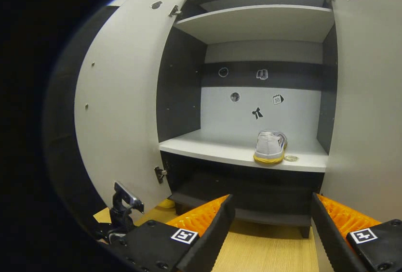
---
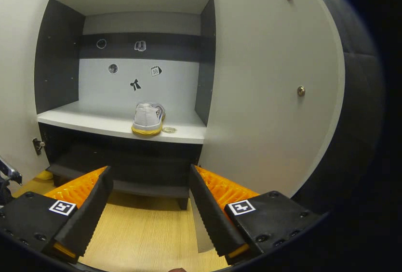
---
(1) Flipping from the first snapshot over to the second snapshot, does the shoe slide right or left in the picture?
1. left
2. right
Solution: 1
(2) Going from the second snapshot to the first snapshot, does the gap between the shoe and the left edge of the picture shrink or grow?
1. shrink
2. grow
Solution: 2
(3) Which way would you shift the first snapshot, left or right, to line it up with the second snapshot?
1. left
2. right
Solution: 1
